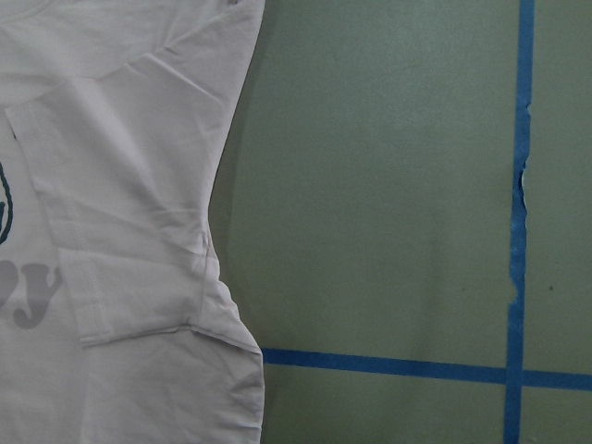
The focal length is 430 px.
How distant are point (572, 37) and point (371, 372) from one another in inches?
10.30

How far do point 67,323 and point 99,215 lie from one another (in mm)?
74

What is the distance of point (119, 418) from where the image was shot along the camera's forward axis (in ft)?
0.907

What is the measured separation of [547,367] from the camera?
0.269 m

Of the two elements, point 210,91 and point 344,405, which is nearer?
point 344,405

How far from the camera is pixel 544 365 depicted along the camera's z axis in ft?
0.882

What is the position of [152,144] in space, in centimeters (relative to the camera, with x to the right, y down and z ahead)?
(-10.0, -5.2, 29.6)

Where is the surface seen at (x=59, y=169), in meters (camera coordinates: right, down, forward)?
(-0.165, -0.035, 0.296)

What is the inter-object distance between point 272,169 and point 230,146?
33 mm

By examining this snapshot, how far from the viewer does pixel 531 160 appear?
282mm

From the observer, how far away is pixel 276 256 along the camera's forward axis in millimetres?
285

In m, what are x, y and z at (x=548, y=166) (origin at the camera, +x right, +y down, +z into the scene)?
(0.166, -0.036, 0.281)

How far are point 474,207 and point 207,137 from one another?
7.30 inches

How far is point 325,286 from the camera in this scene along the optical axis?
28.1 centimetres

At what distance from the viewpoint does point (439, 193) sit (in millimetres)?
283

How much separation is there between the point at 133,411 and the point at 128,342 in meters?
0.044

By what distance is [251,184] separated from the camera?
290 mm

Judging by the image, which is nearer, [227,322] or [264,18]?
[227,322]

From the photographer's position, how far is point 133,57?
0.303 meters

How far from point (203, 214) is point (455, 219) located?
0.545ft

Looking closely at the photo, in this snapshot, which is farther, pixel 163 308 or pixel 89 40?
pixel 89 40
